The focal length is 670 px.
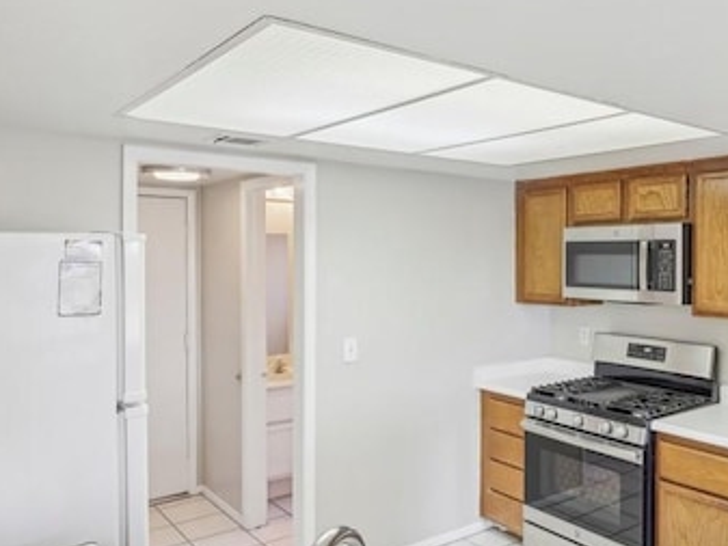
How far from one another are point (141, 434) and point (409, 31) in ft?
5.27

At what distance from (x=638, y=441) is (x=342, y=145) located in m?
1.81

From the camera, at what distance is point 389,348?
11.6 ft

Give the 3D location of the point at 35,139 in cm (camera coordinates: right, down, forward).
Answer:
(-120, -50, 272)

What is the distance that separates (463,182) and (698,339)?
5.03 ft

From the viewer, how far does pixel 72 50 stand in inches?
63.7

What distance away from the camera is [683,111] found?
192 cm

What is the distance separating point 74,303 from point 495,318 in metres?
2.42

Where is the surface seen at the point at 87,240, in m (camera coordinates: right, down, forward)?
(-0.81, -0.10, 2.18)

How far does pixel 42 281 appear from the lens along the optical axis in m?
2.11

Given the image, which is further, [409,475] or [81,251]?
[409,475]

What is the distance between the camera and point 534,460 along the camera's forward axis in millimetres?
3336

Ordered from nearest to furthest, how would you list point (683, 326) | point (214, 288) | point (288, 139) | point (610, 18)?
point (610, 18) < point (288, 139) < point (683, 326) < point (214, 288)

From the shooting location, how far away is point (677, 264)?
290cm

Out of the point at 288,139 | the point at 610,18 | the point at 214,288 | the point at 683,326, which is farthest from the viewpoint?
the point at 214,288

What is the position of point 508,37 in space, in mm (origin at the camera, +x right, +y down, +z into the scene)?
(298, -483, 1329)

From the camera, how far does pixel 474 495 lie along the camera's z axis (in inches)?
151

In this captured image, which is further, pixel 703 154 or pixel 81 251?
pixel 703 154

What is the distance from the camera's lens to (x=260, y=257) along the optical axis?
4171 mm

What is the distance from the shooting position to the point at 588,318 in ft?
12.7

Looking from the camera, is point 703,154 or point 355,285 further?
point 355,285

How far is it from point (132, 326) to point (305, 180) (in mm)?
1238

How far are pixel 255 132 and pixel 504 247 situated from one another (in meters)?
1.89
